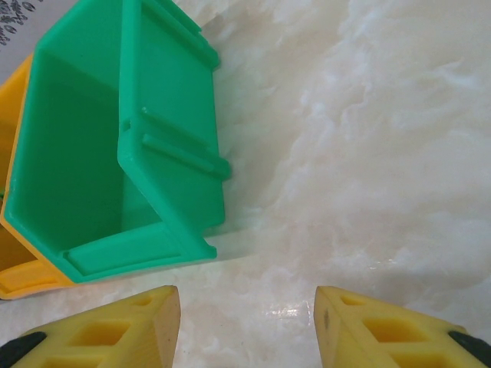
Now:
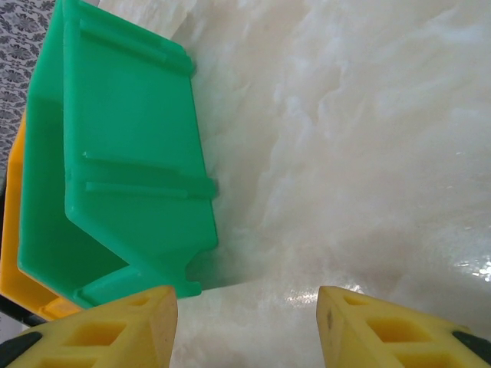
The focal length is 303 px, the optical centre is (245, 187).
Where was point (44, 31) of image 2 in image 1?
out of view
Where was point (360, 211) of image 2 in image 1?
[370, 198]
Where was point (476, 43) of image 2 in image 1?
[471, 88]
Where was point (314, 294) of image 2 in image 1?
[322, 264]
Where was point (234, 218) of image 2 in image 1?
[246, 198]
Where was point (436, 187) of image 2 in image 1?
[434, 184]
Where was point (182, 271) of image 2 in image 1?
[203, 234]
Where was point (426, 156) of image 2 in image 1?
[429, 160]
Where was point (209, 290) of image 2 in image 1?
[207, 263]
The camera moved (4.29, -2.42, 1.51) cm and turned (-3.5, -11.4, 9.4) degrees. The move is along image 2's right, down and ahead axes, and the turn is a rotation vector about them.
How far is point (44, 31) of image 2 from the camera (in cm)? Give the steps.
Match in image 1: out of view, so can't triangulate
Depth by eye ≈ 41.9 cm
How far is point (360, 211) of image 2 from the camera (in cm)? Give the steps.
Match in image 1: (370, 198)
Lens distortion: small
With the camera's turn undone = (370, 198) rotated by (3.5, 11.4, -9.4) degrees = (447, 151)
Parallax in x = 447 − 360 = 87 px
Pixels from centre = 447 − 245 = 202 px
Depth = (focal length × move right − pixels from centre × move ahead) ÷ parallax = (303 × 4.29 − 202 × 1.51) ÷ 87 = (1299.87 − 305.02) ÷ 87 = 994.85 ÷ 87 = 11.4 cm
